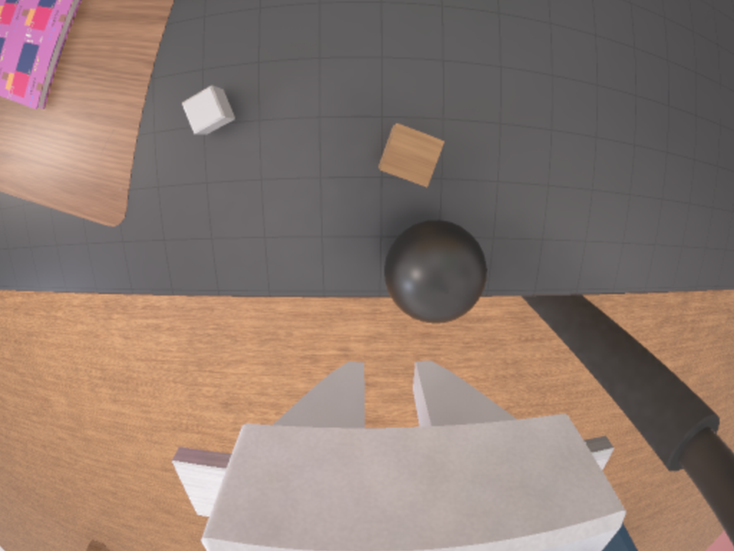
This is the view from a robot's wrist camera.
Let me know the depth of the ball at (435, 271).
The depth is 6.9 inches.
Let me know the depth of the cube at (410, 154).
The depth is 7.3 inches.
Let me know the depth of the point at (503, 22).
The depth is 7.1 inches.
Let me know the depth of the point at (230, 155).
The depth is 8.1 inches.
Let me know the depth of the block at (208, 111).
The depth is 7.0 inches.
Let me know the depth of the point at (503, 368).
The depth is 44.1 inches.
